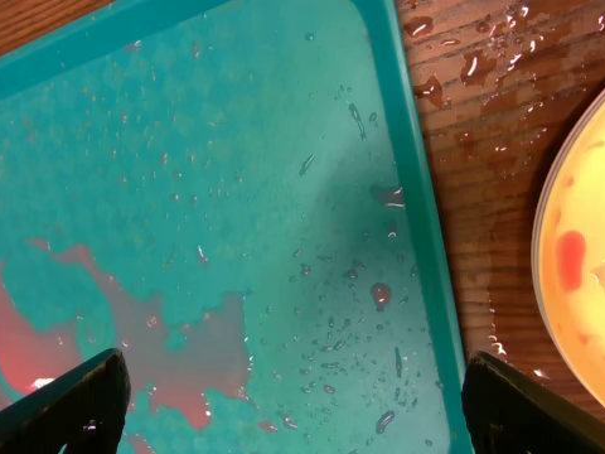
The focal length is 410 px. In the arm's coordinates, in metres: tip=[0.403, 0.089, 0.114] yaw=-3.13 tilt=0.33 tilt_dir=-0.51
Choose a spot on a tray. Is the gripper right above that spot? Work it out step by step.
Tray: at (310, 227)
Spot straight below the gripper: (363, 237)
Error right in the image ≈ -0.027 m
Error up in the image ≈ 0.002 m
Image right, in the arm's axes = (cos(yaw), sin(yaw)) = (cos(-3.13), sin(-3.13)) = (-1.000, -0.012)
Image up, in the arm's axes = (-sin(yaw), cos(yaw)) = (0.012, -1.000)
Move = error right × image right + error up × image up = -0.027 × (-1.000, -0.012) + 0.002 × (0.012, -1.000) = (0.027, -0.002) m
Target = tip + move = (0.403, 0.089) + (0.027, -0.002) = (0.430, 0.087) m
Distance to move = √(0.027² + (-0.002)²) = 0.027 m
Lined up (within 0.02 m)? 0.027 ≥ 0.02, so no
